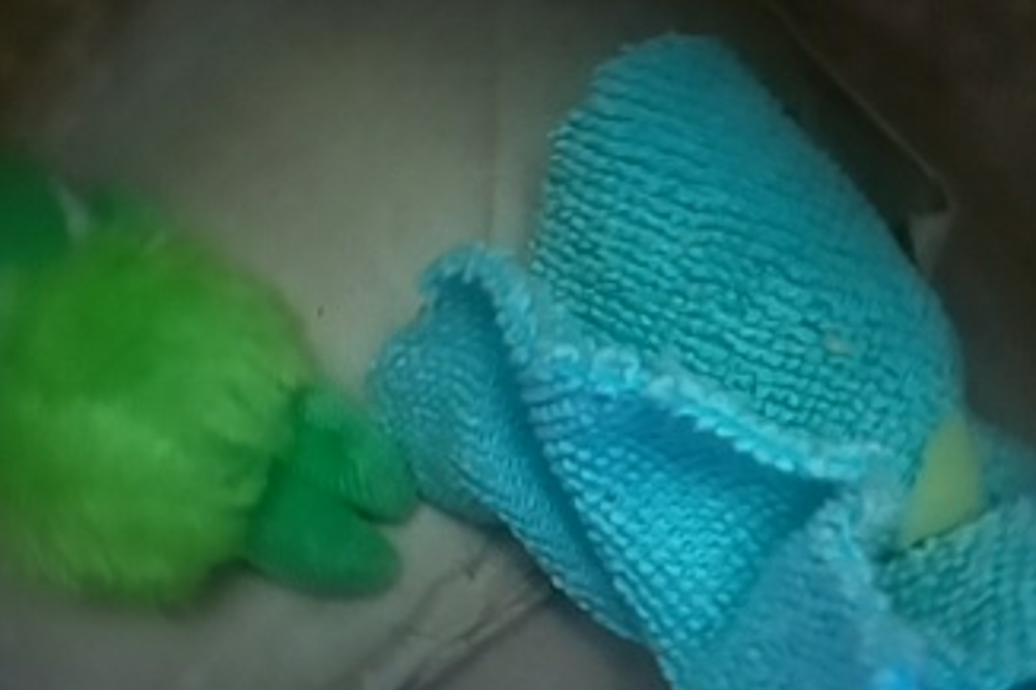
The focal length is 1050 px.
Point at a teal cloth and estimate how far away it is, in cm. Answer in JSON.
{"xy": [691, 399], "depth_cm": 9.0}
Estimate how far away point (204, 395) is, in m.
0.121
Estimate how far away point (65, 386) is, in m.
0.118
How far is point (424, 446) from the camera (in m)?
0.132
